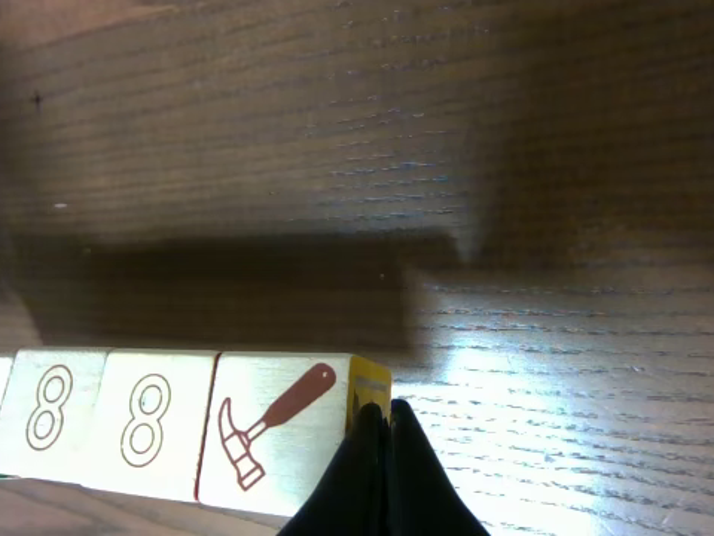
* **gripper lateral delta to the hammer (centimetres; count right as positive):** -1.0
* **the hammer forward separation from fingertips along the gripper's axis (centimetres):** 0.7
* **Up/down (gripper camera) from the gripper's centerline to the hammer:** up
